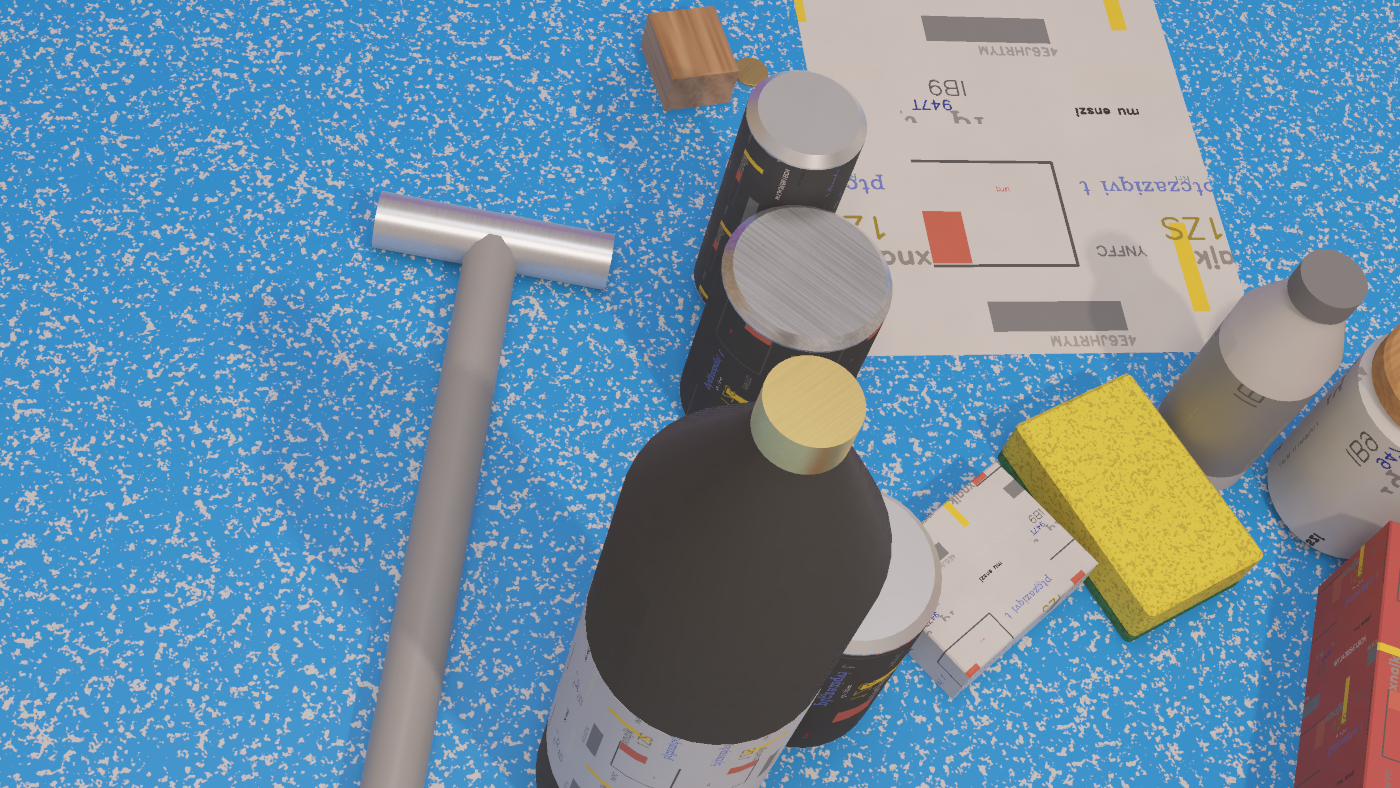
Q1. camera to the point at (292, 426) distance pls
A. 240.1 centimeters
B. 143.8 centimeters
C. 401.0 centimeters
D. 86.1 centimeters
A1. D

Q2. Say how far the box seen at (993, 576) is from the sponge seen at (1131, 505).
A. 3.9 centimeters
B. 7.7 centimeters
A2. B

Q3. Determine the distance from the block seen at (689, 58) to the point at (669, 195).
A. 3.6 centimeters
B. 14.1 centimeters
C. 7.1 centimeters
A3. C

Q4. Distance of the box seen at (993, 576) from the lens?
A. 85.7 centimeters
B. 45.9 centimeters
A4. A

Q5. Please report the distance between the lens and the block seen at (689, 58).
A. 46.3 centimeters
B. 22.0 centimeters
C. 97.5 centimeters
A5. C

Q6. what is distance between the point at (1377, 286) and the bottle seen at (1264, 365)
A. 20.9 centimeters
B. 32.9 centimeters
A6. A

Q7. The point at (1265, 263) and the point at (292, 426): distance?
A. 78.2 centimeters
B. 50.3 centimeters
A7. B

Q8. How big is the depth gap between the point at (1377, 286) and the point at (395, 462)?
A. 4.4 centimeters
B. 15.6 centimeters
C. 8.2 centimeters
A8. B

